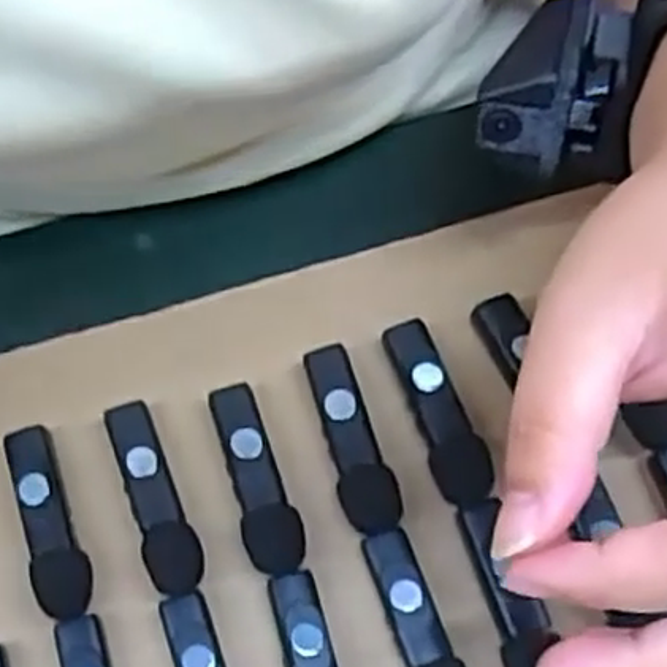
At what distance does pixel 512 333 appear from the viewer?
1.194ft

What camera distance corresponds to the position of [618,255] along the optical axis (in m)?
0.23

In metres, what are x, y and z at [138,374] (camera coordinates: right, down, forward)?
(-0.068, 0.014, 0.362)

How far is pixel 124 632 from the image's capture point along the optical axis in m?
0.33

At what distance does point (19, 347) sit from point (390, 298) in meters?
0.13

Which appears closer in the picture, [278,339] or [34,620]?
[34,620]

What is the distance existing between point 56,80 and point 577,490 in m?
0.17

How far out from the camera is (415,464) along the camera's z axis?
356mm

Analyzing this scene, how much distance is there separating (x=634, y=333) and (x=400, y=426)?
0.14m

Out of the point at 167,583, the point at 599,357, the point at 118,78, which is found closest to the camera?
the point at 599,357

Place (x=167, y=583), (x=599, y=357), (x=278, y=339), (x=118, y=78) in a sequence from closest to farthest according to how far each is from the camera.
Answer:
(x=599, y=357), (x=118, y=78), (x=167, y=583), (x=278, y=339)

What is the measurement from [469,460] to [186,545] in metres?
0.10

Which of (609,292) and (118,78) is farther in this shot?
(118,78)

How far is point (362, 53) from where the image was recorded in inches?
12.45

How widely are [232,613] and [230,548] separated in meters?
0.02

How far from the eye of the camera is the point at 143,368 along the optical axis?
14.30 inches

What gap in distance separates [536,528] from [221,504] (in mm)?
153

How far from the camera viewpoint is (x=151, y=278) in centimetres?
38.3

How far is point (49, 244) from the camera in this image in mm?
384

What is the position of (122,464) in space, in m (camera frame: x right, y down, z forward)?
(-0.070, 0.043, 0.340)

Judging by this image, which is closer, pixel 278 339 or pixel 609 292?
pixel 609 292

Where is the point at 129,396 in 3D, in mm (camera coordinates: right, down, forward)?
(-71, 22, 358)

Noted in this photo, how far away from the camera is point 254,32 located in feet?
0.97
